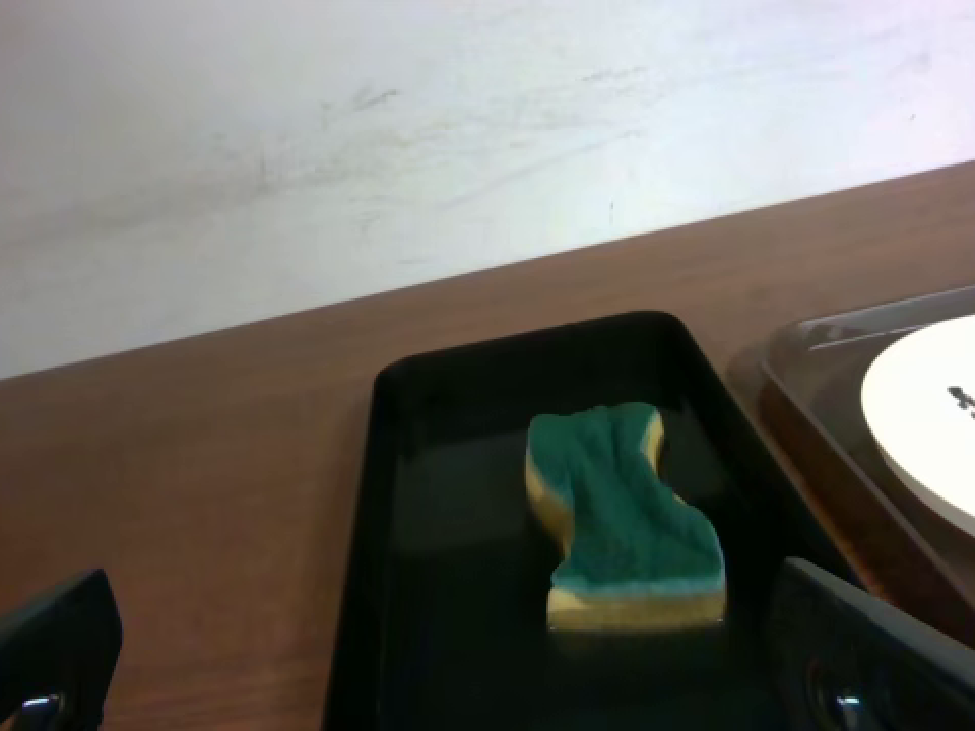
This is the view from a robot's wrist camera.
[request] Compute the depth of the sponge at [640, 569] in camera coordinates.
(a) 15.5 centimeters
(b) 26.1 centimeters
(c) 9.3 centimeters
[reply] b
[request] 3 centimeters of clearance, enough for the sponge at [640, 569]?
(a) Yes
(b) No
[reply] b
